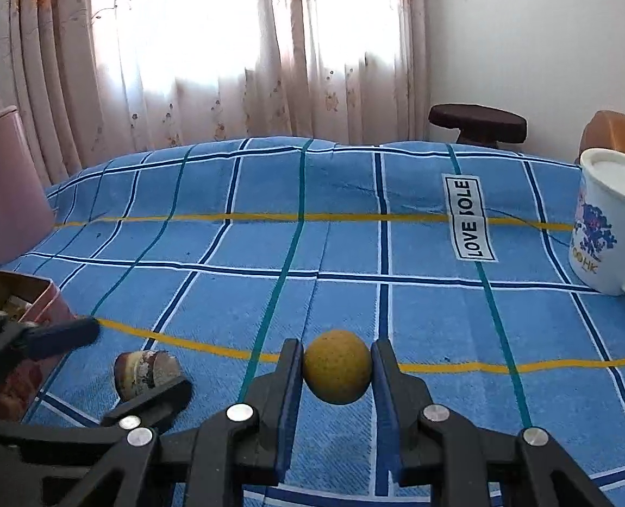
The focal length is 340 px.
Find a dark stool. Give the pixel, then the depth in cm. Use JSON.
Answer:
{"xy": [478, 120], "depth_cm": 156.4}

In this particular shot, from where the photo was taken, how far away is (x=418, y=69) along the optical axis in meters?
1.94

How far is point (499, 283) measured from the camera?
0.723 ft

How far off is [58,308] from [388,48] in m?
2.08

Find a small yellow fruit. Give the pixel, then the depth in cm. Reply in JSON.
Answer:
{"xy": [336, 374], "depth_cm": 10.4}

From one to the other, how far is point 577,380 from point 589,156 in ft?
0.56

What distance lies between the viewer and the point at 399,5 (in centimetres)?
159.9

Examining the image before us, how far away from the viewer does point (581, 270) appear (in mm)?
208

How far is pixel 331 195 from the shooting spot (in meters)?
0.31

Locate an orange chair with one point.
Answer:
[620,133]

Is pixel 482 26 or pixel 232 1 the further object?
pixel 482 26

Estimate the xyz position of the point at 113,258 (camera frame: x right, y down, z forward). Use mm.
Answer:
(-209, 4, 305)

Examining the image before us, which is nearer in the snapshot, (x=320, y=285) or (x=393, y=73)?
(x=320, y=285)

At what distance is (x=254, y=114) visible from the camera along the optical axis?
4.318ft

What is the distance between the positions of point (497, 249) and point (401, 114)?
197.7 centimetres

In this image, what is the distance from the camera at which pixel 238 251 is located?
28.7 cm

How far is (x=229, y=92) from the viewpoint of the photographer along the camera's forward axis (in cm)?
118.1

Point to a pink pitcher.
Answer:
(0, 194)

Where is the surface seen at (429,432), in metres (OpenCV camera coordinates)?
(0.028, 0.043, 0.069)

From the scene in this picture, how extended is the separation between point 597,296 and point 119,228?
1.611 ft

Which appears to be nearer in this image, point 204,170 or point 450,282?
point 450,282
